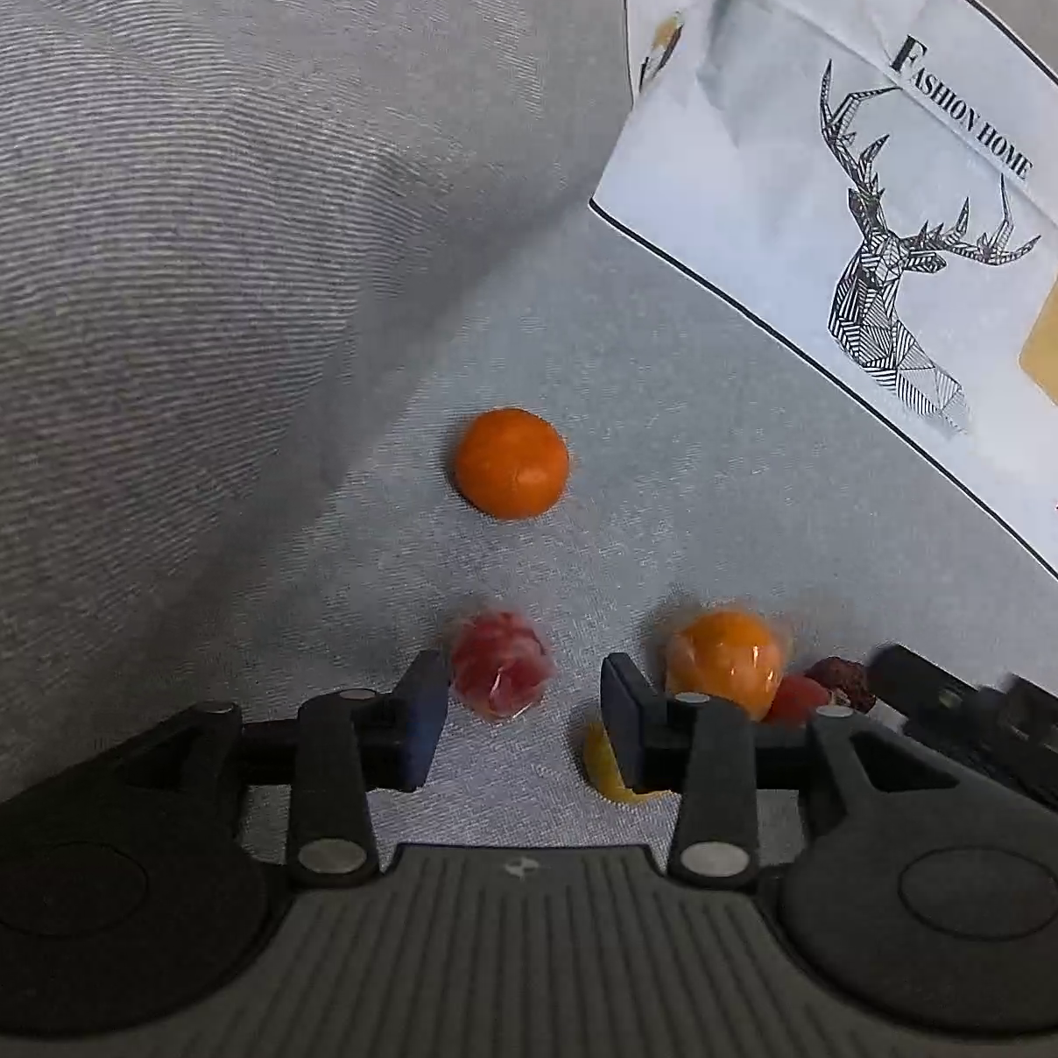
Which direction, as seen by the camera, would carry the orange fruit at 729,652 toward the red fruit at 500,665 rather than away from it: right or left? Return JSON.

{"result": "left"}

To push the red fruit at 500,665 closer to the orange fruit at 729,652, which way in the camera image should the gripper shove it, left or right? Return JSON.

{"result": "right"}

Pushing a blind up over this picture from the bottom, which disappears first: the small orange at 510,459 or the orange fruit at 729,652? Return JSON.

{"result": "the orange fruit"}

